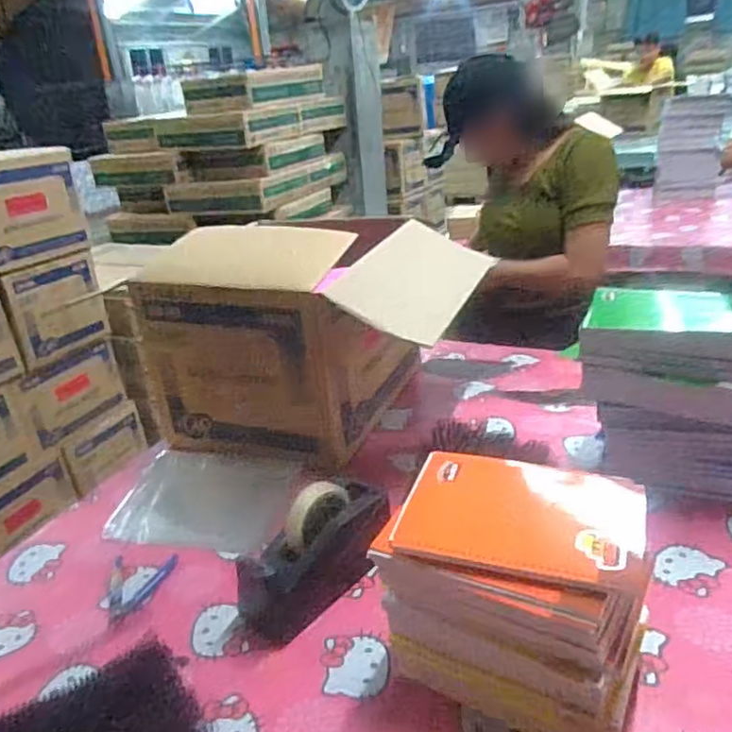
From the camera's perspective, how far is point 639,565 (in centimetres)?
52.5

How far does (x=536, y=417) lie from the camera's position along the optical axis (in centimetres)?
111.6

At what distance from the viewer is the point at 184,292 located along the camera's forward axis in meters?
0.979

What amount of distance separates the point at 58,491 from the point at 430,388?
159.1 cm

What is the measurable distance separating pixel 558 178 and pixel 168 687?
1.243 metres

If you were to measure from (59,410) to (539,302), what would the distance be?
1.667 m

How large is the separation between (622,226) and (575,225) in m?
1.244

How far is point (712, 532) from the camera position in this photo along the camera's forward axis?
819 millimetres

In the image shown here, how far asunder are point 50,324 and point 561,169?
1.658 m

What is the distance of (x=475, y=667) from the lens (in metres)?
0.561

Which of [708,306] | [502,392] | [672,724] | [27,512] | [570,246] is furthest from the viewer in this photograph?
[27,512]

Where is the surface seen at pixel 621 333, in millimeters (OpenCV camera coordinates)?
(334, -41, 848)

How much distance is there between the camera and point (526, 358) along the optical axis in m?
1.346

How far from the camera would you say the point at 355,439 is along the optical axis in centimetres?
106.2

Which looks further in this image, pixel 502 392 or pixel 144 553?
pixel 502 392

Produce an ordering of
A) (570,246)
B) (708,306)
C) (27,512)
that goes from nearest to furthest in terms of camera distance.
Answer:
(708,306) → (570,246) → (27,512)

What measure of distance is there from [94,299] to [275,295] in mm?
1558

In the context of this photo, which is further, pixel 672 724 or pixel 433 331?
pixel 433 331

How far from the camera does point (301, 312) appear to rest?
0.893 metres

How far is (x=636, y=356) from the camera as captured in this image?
849 millimetres

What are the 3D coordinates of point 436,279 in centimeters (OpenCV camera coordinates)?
(11.7, -14.2, 106.7)

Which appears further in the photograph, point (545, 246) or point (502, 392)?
point (545, 246)

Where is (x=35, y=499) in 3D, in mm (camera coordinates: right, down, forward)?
(-1139, 459, 2135)
